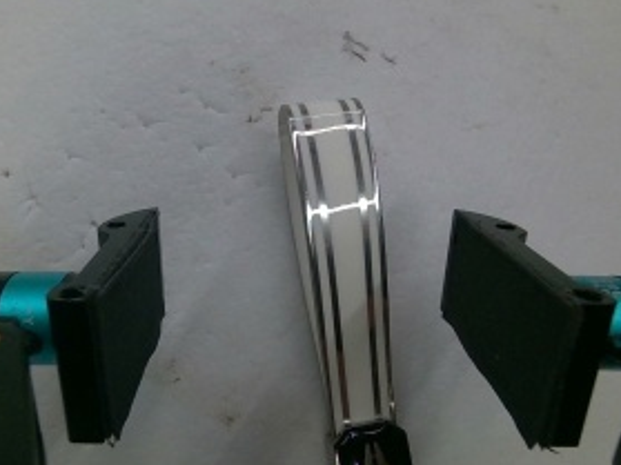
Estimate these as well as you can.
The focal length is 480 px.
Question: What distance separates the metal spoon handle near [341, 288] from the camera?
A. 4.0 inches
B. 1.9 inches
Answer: A. 4.0 inches

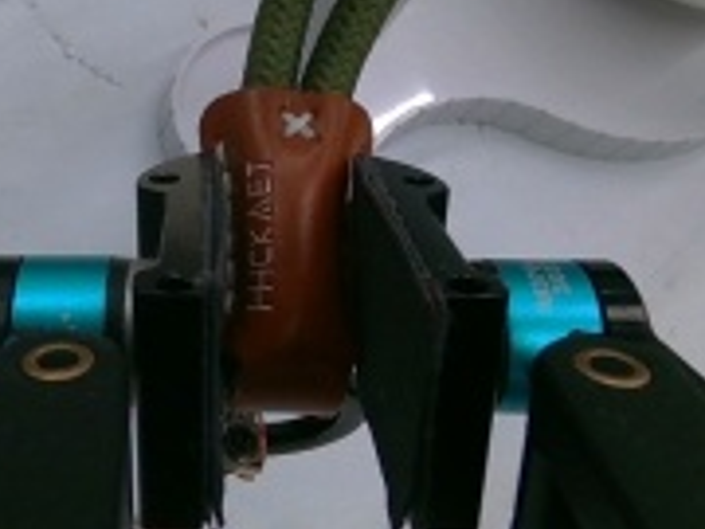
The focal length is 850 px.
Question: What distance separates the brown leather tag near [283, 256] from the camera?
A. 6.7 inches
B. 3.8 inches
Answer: B. 3.8 inches

